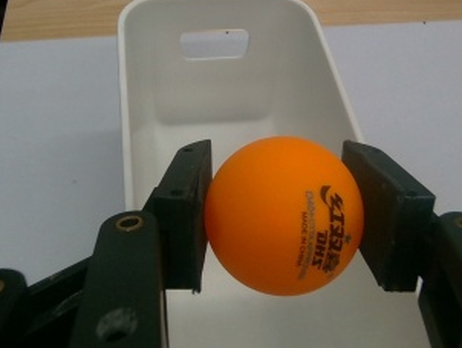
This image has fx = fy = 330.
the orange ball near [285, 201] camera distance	8 centimeters
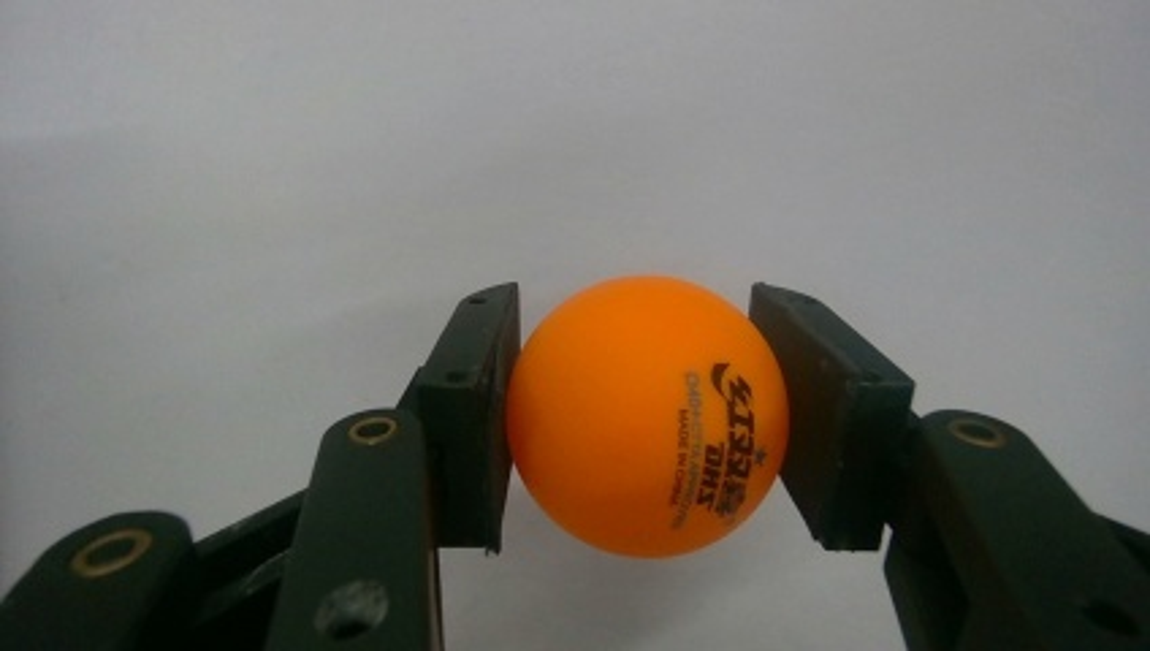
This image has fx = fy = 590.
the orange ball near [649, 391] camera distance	8 centimeters
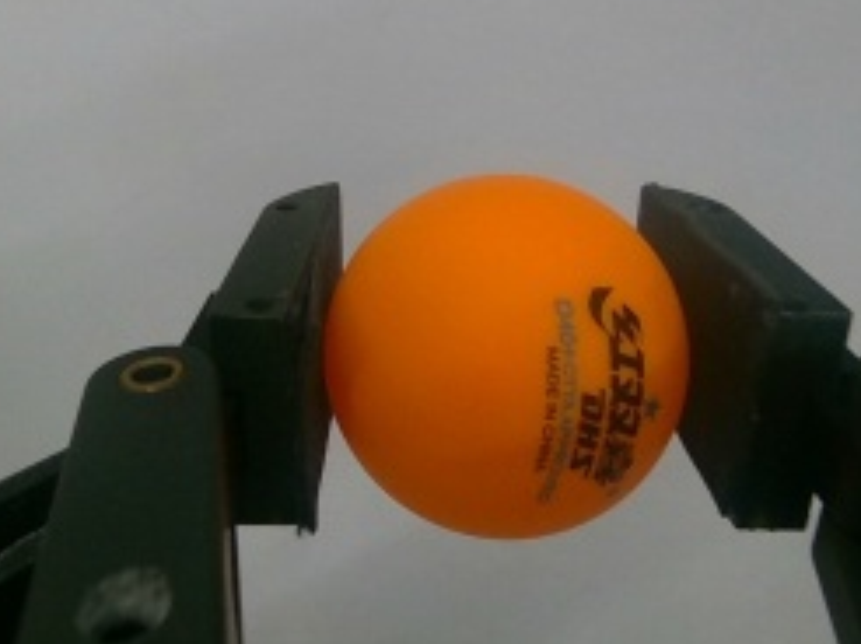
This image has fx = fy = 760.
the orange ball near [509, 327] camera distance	8 centimeters
